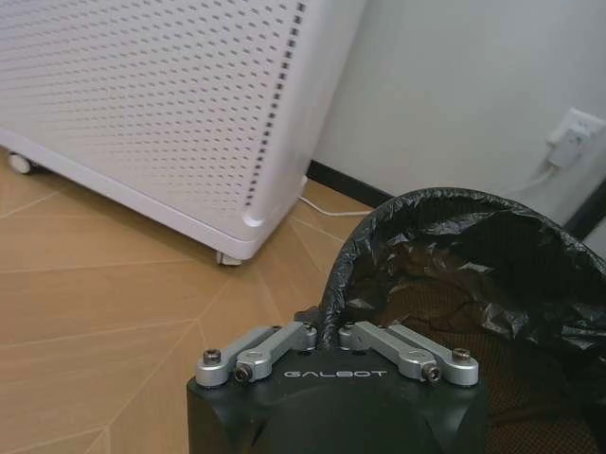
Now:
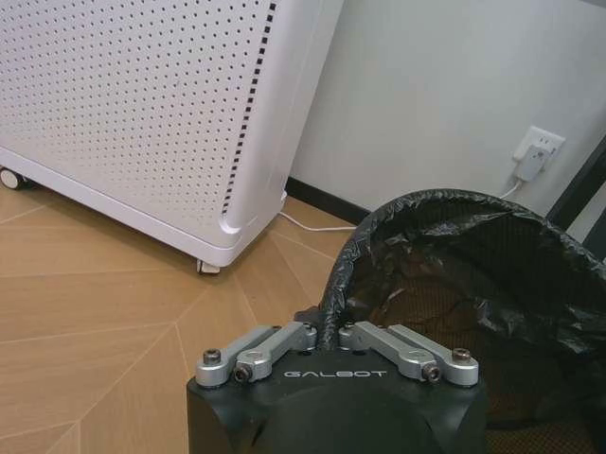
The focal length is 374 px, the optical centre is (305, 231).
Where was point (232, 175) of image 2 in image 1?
[257, 166]
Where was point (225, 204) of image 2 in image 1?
[249, 197]
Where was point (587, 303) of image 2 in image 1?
moved
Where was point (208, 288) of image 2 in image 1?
[230, 281]
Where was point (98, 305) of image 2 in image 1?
[119, 302]
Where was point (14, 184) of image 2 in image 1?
[25, 169]
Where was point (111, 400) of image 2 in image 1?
[138, 404]
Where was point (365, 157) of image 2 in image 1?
[388, 139]
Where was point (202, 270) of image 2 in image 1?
[222, 262]
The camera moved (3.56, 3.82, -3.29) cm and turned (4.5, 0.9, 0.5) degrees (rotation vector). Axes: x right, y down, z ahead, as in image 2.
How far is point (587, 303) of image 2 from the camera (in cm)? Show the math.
Same point in image 1: it moved, so can't triangulate
Estimated depth ≈ 23.7 cm
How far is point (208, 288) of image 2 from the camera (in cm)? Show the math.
Same point in image 1: (230, 281)
Lens distortion: small
Without the rotation = (230, 281) rotated by (-4.5, -0.9, -0.5) degrees = (223, 312)
Shift in y = 312 - 288 = 24 px
Pixels from centre = 312 - 231 = 81 px
Depth = (focal length * move down - pixels from centre * move ahead) / shift = (374 * 3.82 - 81 * (-3.29)) / 24 = (1428.68 - (-266.49)) / 24 = 1695.17 / 24 = 70.6 cm
